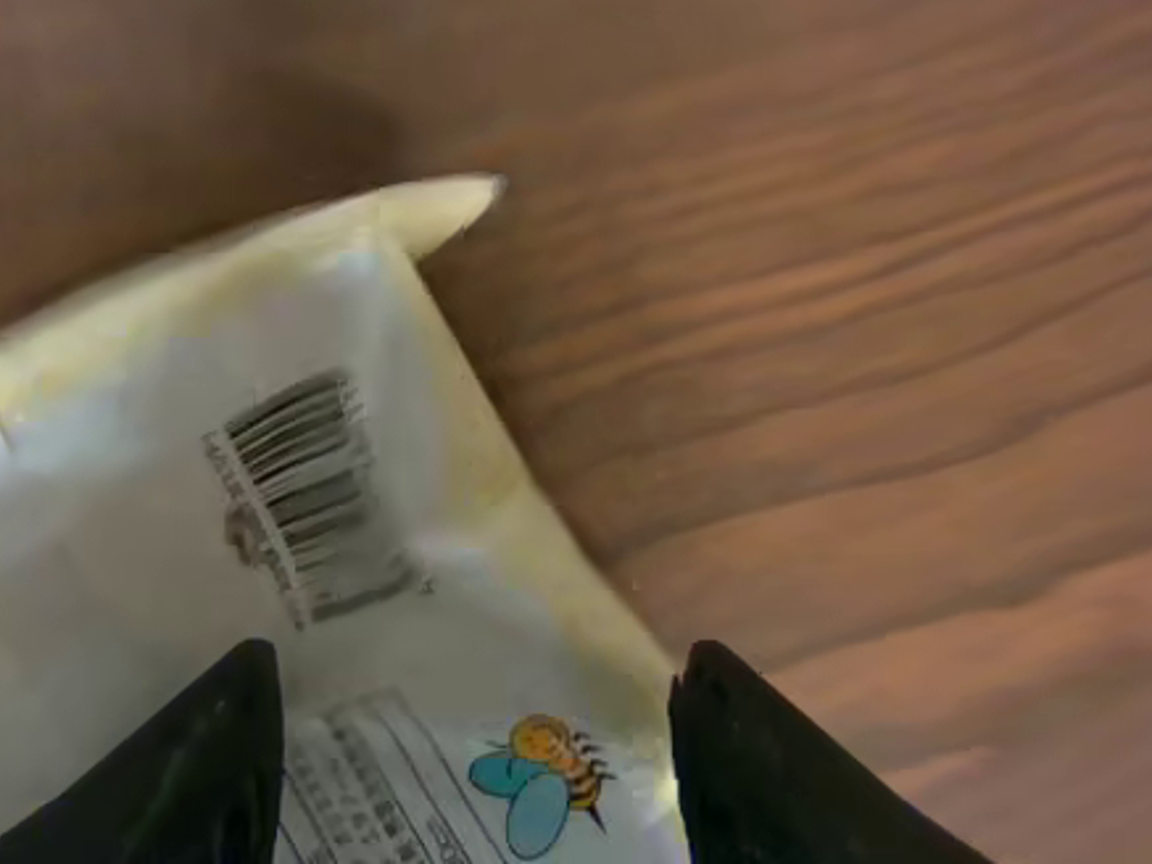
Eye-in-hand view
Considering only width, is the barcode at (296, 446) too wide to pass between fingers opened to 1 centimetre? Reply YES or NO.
YES
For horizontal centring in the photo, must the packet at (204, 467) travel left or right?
right
